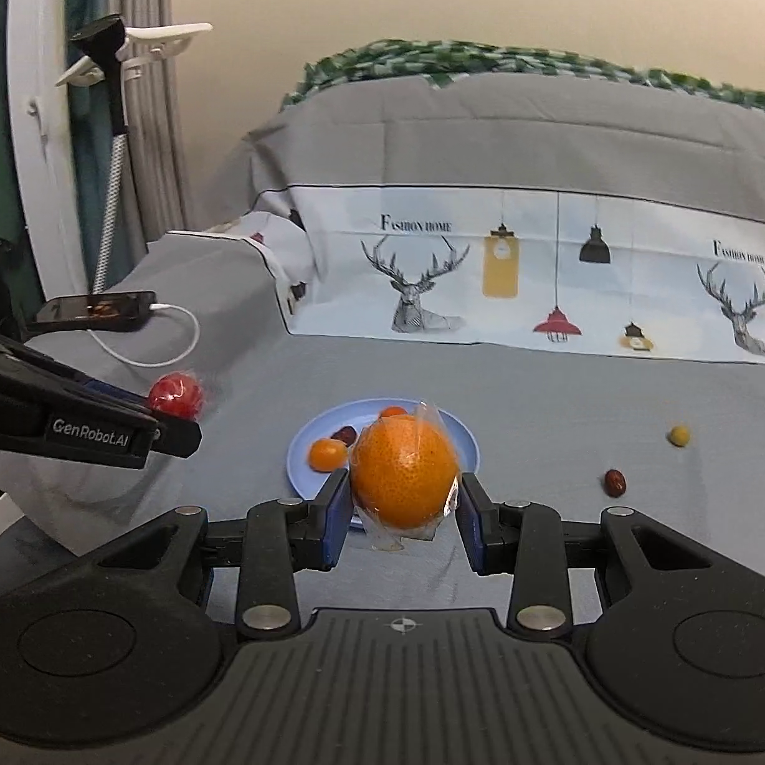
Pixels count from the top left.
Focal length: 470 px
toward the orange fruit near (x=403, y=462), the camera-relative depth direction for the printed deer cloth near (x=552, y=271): closer
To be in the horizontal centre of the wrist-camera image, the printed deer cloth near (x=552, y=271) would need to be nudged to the left.
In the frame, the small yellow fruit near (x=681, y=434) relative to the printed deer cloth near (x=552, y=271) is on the right.
